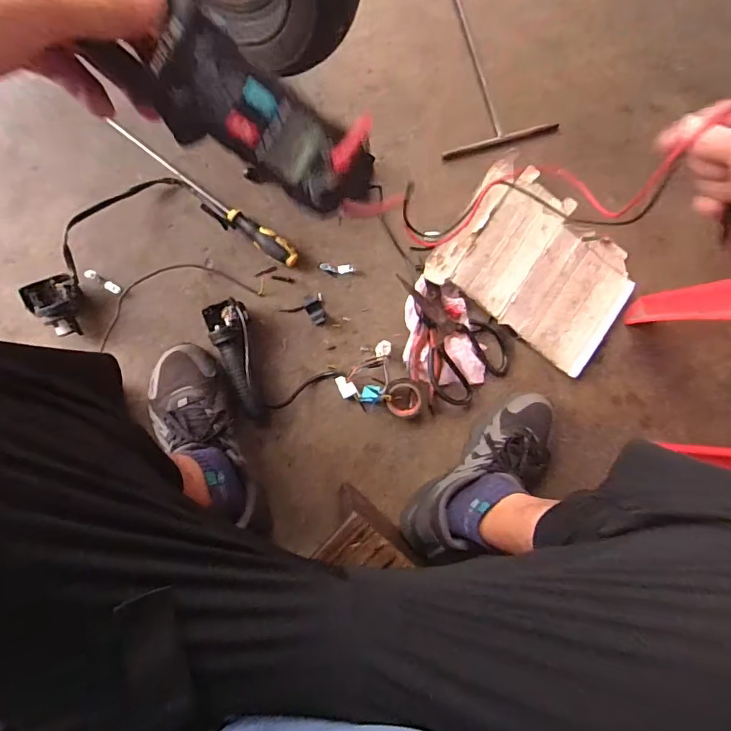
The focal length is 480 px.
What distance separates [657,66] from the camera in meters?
0.810

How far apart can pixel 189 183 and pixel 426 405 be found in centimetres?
47.0

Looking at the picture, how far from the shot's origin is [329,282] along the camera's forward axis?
712 millimetres

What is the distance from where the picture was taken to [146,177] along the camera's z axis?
0.689 meters

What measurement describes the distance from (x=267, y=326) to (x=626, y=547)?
513 mm

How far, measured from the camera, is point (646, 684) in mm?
308

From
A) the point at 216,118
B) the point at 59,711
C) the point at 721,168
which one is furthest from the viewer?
the point at 721,168

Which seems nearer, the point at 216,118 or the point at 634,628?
the point at 216,118

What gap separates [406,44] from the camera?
0.749m

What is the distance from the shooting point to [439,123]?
0.751m

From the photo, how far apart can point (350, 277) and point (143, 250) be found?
0.303 m

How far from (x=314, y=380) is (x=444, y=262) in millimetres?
258

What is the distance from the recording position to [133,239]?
68.6cm

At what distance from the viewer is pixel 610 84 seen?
31.71 inches

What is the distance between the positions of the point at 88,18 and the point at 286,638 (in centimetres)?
37.7

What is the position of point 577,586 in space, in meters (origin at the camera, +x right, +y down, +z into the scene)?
(0.155, 0.162, 0.357)

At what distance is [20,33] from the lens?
19.6 centimetres

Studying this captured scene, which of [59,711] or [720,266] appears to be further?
[720,266]

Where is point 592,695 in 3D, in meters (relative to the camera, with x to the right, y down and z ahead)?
(0.147, 0.214, 0.317)

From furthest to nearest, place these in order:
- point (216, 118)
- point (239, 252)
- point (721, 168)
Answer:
1. point (239, 252)
2. point (721, 168)
3. point (216, 118)

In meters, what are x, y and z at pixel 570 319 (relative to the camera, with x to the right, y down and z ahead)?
(0.324, -0.072, 0.772)

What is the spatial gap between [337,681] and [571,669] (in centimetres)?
16.0

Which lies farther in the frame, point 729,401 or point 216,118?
point 729,401
